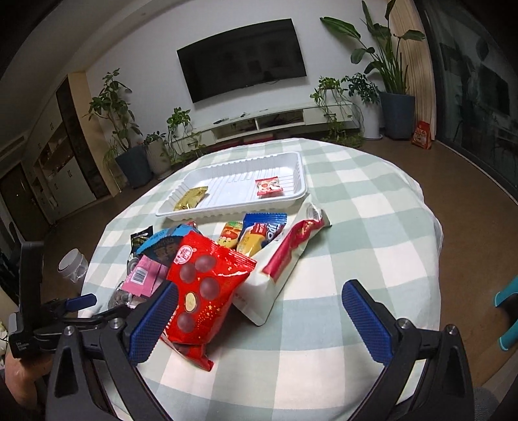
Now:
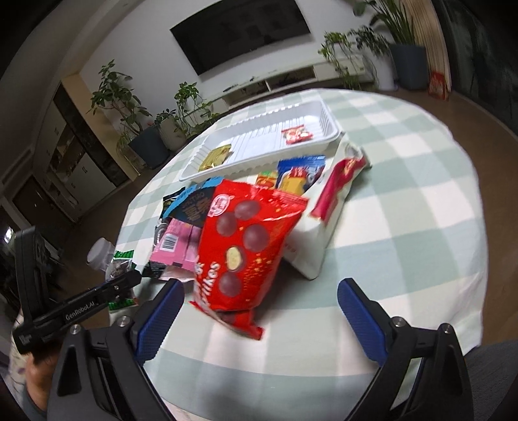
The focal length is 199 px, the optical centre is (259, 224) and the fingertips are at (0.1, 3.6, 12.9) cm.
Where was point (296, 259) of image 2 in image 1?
[245, 308]
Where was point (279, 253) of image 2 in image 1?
[227, 304]
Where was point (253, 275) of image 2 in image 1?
[205, 318]
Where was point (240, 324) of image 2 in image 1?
[193, 355]
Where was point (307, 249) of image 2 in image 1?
[256, 300]
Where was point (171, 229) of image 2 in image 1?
[141, 264]
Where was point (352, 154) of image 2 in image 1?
[312, 215]
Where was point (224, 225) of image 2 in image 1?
[185, 273]
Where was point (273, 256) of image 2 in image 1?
[222, 306]
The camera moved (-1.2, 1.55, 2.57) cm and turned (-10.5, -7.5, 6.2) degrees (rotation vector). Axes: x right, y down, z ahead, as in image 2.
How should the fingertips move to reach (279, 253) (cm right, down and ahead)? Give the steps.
Same point in image 1: (227, 304)
Lens distortion: too large to triangulate
Depth ≈ 12.3 cm
Right of the camera = (x - centre x) * depth / focal length = (279 - 259) * 12.3 / 199 = 1.2 cm
Down from the camera = (y - centre y) * depth / focal length = (253 - 224) * 12.3 / 199 = 1.8 cm
From the fingertips = (right, down, depth) - fingertips = (1.2, 1.8, 12.3) - (0.1, 3.6, 12.9) = (1.1, -1.8, -0.6) cm
Is that point where the fingertips would close? no
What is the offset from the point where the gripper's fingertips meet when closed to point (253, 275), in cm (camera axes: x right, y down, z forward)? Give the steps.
Same point in image 1: (205, 318)
Lens distortion: too large to triangulate
Depth ≈ 12.2 cm
Right of the camera = (x - centre x) * depth / focal length = (253 - 259) * 12.2 / 199 = -0.4 cm
Down from the camera = (y - centre y) * depth / focal length = (275 - 224) * 12.2 / 199 = 3.1 cm
From the fingertips = (right, down, depth) - fingertips = (-0.4, 3.1, 12.2) - (0.1, 3.6, 12.9) = (-0.5, -0.5, -0.7) cm
Is that point where the fingertips would close? yes
